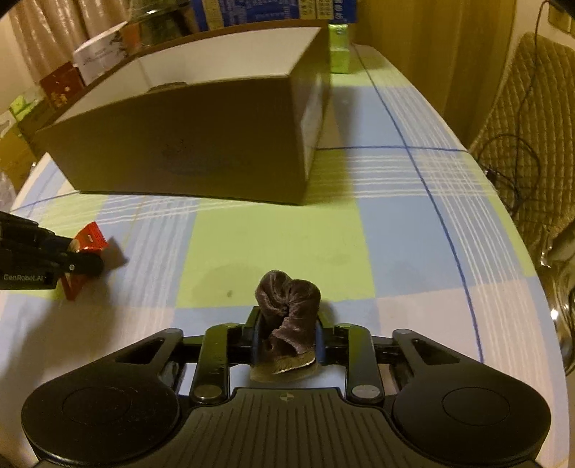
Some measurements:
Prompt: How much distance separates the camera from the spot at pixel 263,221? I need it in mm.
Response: approx. 233 millimeters

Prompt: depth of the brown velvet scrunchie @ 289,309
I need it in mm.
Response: approx. 123 millimeters

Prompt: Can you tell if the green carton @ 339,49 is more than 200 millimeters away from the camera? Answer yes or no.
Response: yes

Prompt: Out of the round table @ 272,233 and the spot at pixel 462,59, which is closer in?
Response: the round table @ 272,233

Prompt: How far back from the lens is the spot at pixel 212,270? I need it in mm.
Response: approx. 208 millimeters

